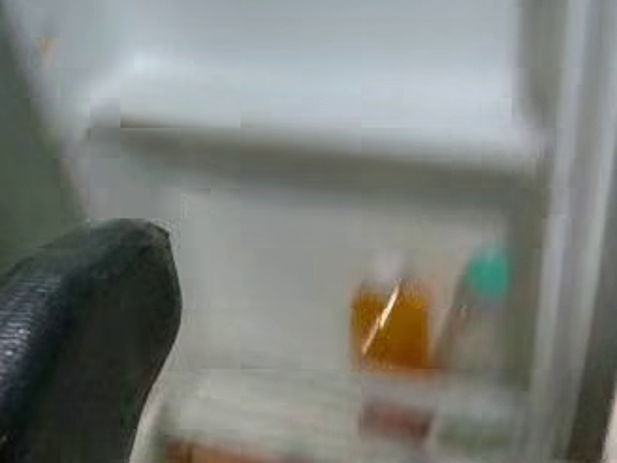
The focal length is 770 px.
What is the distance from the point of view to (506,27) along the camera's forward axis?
1.417ft

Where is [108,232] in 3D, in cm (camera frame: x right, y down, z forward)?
(-2.4, 0.0, 9.5)

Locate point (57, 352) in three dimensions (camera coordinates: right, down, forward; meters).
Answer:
(-0.022, 0.011, 0.072)

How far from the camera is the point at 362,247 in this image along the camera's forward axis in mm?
539

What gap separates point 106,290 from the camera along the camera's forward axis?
0.269 feet

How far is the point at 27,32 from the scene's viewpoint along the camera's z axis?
485 millimetres

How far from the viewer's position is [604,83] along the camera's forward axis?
0.388 m

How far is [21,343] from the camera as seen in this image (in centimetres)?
7.0

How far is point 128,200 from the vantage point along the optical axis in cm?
56.7

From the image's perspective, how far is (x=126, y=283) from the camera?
88mm

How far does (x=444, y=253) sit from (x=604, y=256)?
107 millimetres

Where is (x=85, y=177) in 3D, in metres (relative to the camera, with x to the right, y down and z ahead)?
(-0.152, -0.037, 0.542)

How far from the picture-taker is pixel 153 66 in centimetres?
53.7
